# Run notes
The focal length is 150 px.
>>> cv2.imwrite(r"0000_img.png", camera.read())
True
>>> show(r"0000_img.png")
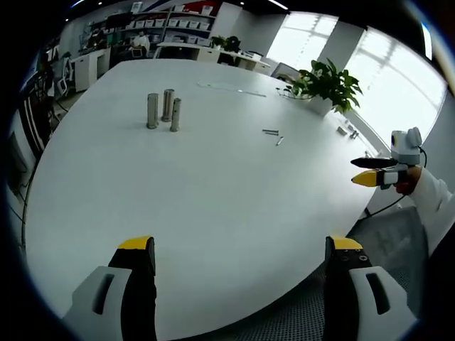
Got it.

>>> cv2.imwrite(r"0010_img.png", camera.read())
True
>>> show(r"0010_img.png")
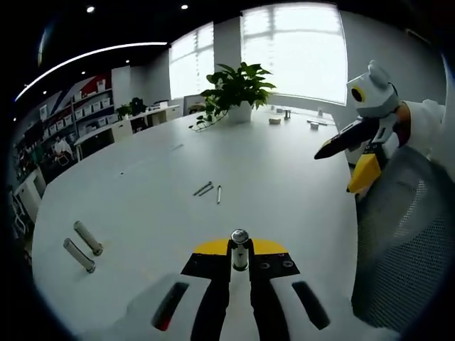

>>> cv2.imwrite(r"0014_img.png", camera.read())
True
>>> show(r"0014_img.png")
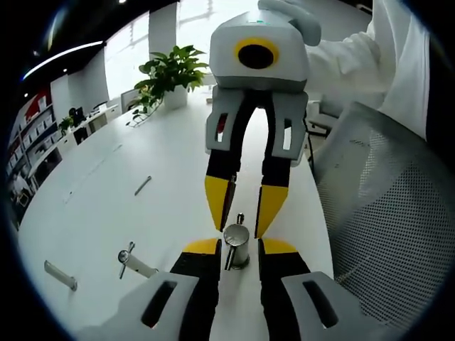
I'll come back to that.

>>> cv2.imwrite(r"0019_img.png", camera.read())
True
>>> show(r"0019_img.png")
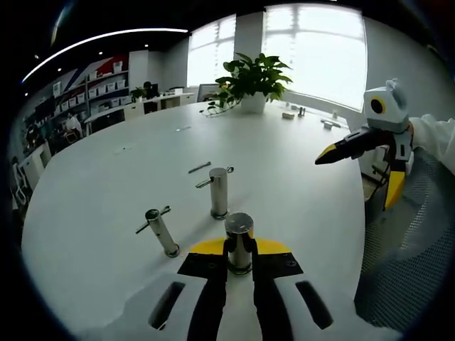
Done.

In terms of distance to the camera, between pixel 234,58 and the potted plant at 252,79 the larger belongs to pixel 234,58.
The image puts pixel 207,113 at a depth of 742 millimeters.
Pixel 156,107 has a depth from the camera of 3237 millimeters.
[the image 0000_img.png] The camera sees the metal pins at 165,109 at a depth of 250 millimeters.
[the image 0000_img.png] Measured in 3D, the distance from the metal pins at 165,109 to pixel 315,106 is 828 millimeters.
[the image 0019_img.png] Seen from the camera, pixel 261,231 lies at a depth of 173 millimeters.
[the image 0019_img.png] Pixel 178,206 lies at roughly 198 millimeters from the camera.
